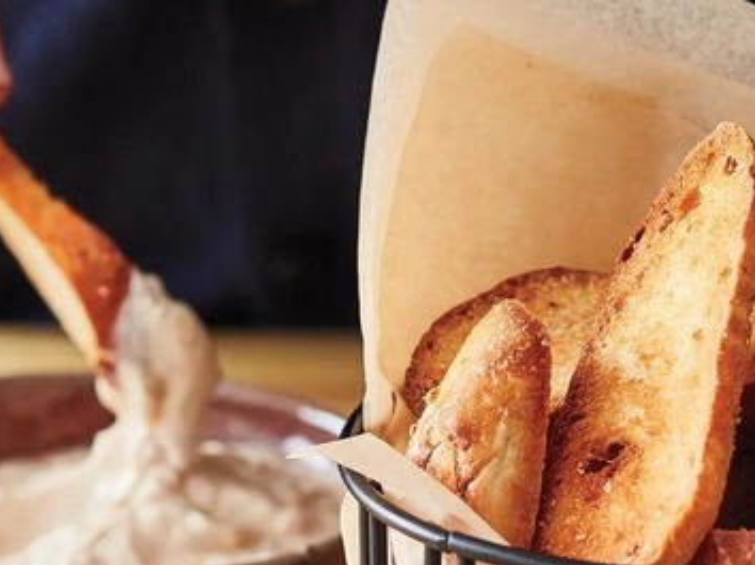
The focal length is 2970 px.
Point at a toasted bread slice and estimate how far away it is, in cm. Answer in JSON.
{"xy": [664, 367], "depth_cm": 53.7}
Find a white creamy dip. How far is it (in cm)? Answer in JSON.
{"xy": [118, 478], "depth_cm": 70.0}
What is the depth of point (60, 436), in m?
0.758
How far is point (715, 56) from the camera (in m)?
0.590
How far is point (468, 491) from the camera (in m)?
0.522
